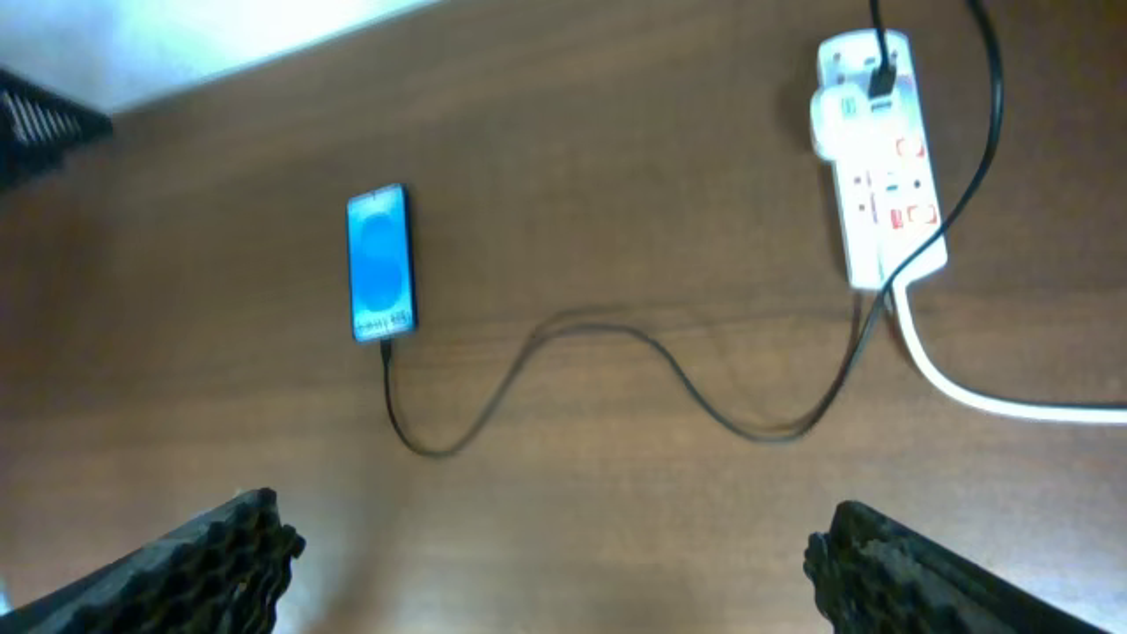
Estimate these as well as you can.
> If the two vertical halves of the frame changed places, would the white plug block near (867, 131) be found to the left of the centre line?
yes
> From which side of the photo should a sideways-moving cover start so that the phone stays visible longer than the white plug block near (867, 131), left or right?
right
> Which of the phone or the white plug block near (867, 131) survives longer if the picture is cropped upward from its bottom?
the white plug block
